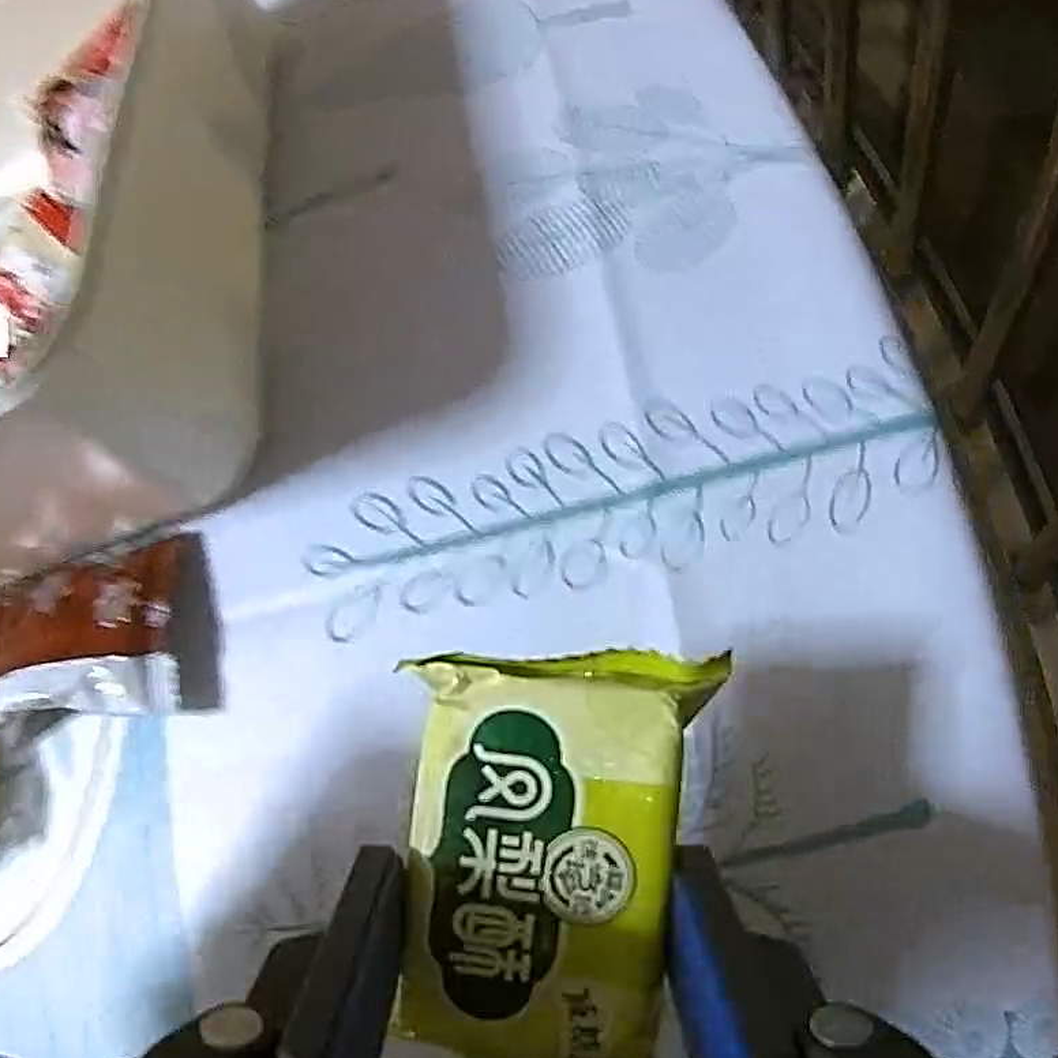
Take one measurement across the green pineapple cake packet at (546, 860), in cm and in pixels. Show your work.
Real span: about 3.7 cm
Edges: (409, 840), (672, 879)
Apparent span = sqrt((672 - 409)^2 + (879 - 840)^2) = 266 px
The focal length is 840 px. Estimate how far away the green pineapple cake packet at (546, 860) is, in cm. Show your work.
Distance from the camera = focal length * real span / apparent span = 840 * 3.7 / 266 = 11.7 cm
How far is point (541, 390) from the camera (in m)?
0.202
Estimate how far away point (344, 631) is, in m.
0.202
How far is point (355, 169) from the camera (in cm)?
23.5
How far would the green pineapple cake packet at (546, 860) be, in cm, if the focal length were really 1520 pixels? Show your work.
Distance from the camera = focal length * real span / apparent span = 1520 * 3.7 / 266 = 21.1 cm
